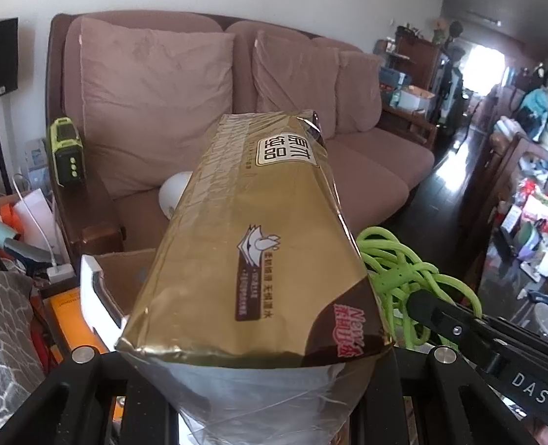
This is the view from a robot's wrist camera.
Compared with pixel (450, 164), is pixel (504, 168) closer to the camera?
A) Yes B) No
A)
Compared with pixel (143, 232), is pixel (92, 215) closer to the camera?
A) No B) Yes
B)
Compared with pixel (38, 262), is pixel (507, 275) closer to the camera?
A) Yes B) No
B)
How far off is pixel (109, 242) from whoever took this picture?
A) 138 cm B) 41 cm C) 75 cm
B)
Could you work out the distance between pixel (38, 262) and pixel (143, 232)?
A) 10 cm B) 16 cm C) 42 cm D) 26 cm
D)
